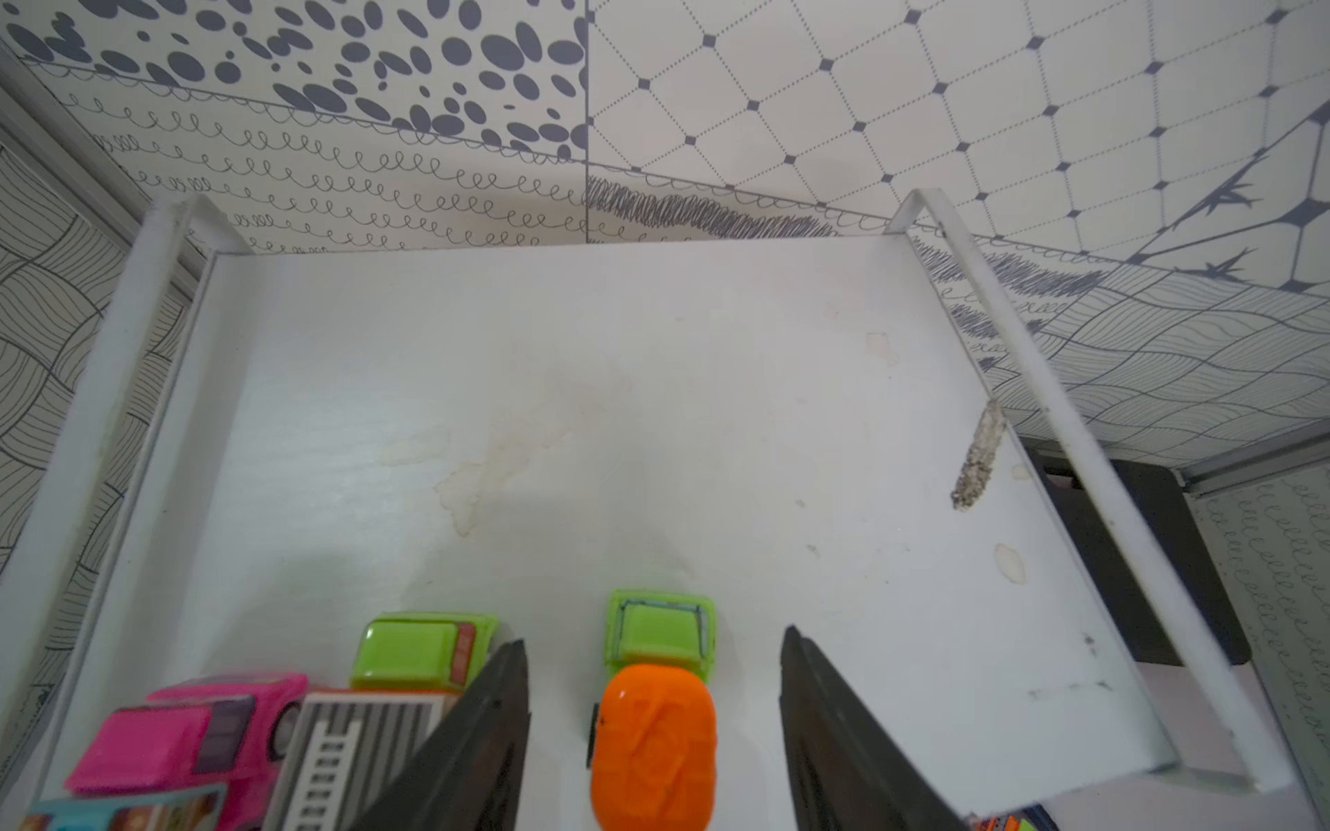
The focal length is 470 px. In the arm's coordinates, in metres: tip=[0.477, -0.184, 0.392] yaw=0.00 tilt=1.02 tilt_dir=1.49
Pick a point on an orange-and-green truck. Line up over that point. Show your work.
Orange-and-green truck: pixel (656, 721)
Spot straight below the gripper: (652, 669)
Offset right in the picture ≈ 0.000 m
Offset up in the picture ≈ -0.009 m
Picture right, in the arm's axes = (cos(yaw), sin(yaw)) = (cos(0.00), sin(0.00)) = (1.000, 0.000)
Picture up, in the arm's axes = (-sin(yaw), cos(yaw)) = (0.000, 1.000)
Move = offset right × picture right + offset up × picture up = 0.000 × (1.000, 0.000) + (-0.009) × (0.000, 1.000) = (0.000, -0.009) m
Goal = tip + move = (0.477, -0.184) + (0.000, -0.009) = (0.477, -0.193) m
Distance to move = √(0.000² + (-0.009)²) = 0.009 m
Lined up before moving (within 0.02 m)? 0.009 < 0.02, so yes
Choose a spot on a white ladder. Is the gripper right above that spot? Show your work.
White ladder: pixel (329, 761)
Spot straight below the gripper: (652, 669)
Offset right in the picture ≈ -0.059 m
Offset up in the picture ≈ -0.014 m
Picture right, in the arm's axes = (cos(yaw), sin(yaw)) = (cos(0.00), sin(0.00)) = (1.000, 0.000)
Picture up, in the arm's axes = (-sin(yaw), cos(yaw)) = (0.000, 1.000)
Move = offset right × picture right + offset up × picture up = -0.059 × (1.000, 0.000) + (-0.014) × (0.000, 1.000) = (-0.059, -0.014) m
Goal = tip + move = (0.477, -0.184) + (-0.059, -0.014) = (0.418, -0.198) m
Distance to move = √((-0.059)² + (-0.014)²) = 0.061 m
Lined up (within 0.02 m)? 0.061 ≥ 0.02, so no
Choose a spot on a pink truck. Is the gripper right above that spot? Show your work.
Pink truck: pixel (181, 742)
Spot straight below the gripper: (652, 669)
Offset right in the picture ≈ -0.090 m
Offset up in the picture ≈ -0.012 m
Picture right, in the arm's axes = (cos(yaw), sin(yaw)) = (cos(0.00), sin(0.00)) = (1.000, 0.000)
Picture up, in the arm's axes = (-sin(yaw), cos(yaw)) = (0.000, 1.000)
Move = offset right × picture right + offset up × picture up = -0.090 × (1.000, 0.000) + (-0.012) × (0.000, 1.000) = (-0.090, -0.012) m
Goal = tip + move = (0.477, -0.184) + (-0.090, -0.012) = (0.387, -0.196) m
Distance to move = √((-0.090)² + (-0.012)²) = 0.091 m
Lined up (within 0.02 m)? 0.091 ≥ 0.02, so no
